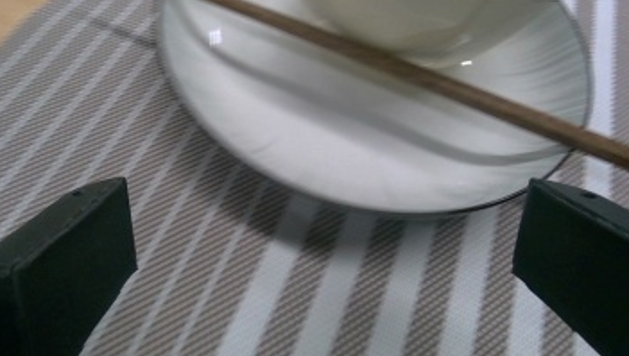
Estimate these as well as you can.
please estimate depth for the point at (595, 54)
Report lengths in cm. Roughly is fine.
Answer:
22cm or so.
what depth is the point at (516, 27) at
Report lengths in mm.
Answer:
It's 140mm away.
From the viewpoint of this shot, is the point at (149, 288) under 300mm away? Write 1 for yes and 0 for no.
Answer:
1
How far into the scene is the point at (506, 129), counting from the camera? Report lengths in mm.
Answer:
Somewhere near 172mm.
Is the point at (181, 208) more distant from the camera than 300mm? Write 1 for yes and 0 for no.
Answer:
0
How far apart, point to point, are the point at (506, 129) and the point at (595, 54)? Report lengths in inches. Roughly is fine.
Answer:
Around 4in, point to point.
